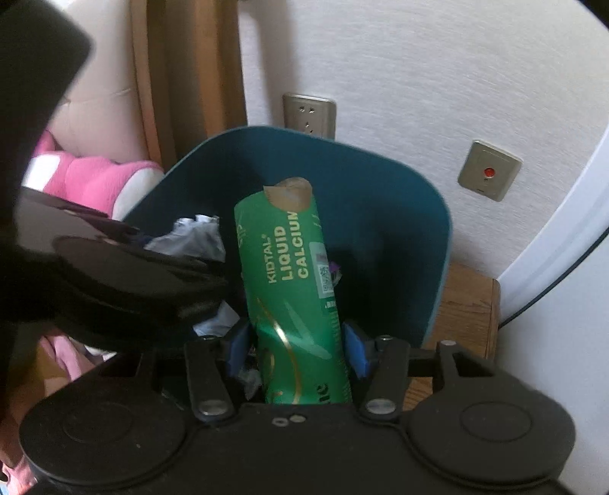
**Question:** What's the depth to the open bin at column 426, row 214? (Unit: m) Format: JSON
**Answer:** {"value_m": 0.206}

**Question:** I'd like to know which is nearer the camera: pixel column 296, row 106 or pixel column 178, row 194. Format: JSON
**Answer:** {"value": "pixel column 178, row 194"}

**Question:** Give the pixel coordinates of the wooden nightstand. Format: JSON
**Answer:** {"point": [464, 308]}

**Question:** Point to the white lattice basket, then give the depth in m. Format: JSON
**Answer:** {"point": null, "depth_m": null}

